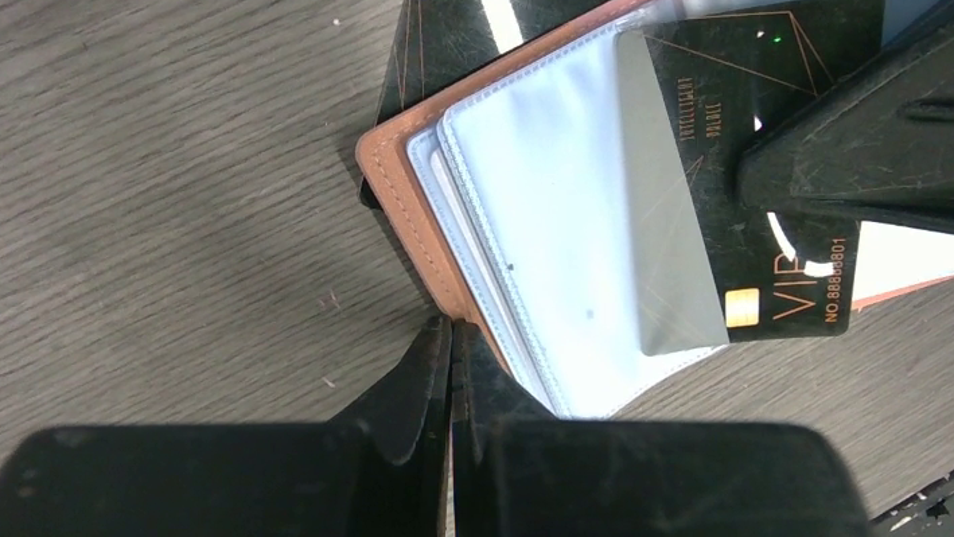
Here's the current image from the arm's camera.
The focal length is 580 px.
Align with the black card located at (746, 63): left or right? right
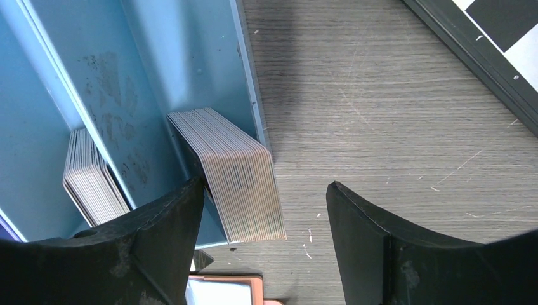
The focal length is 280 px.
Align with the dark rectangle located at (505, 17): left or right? right
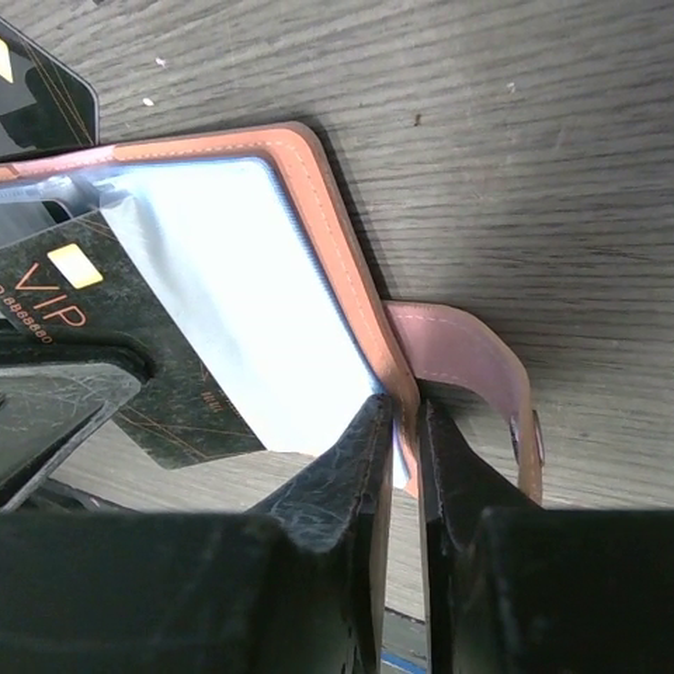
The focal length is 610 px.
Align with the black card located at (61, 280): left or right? left
